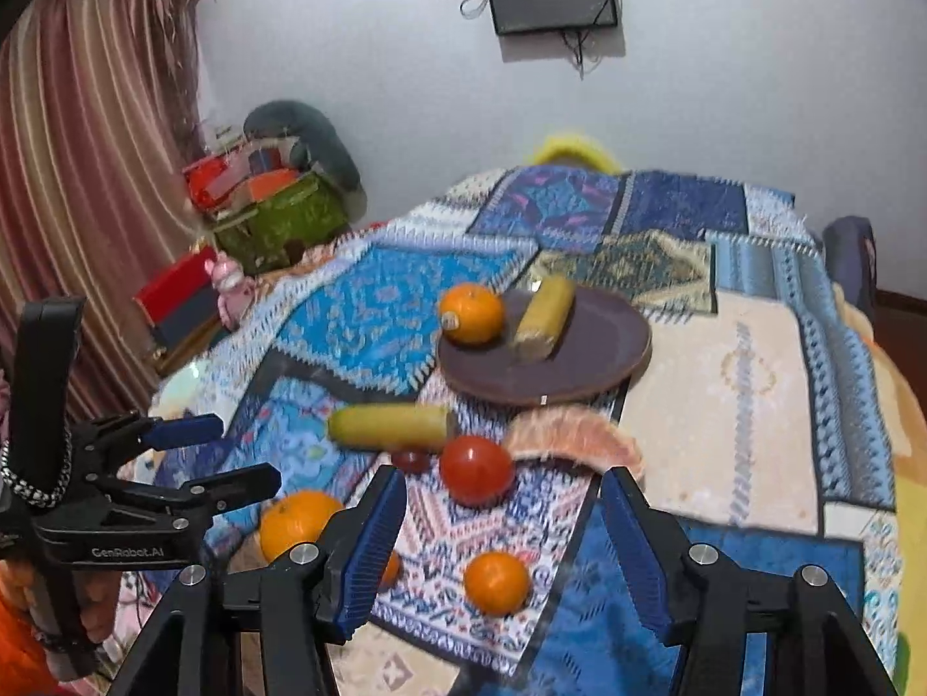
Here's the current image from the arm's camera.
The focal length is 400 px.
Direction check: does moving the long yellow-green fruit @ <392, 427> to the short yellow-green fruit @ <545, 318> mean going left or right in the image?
right
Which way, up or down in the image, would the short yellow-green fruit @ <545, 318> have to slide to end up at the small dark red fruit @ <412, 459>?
down
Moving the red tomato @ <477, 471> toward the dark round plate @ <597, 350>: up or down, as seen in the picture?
up
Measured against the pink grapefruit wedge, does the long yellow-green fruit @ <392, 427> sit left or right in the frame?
left
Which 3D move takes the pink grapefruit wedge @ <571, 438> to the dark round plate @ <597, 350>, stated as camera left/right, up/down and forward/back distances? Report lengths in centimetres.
right: 3.8, up: 6.4 and forward: 8.2
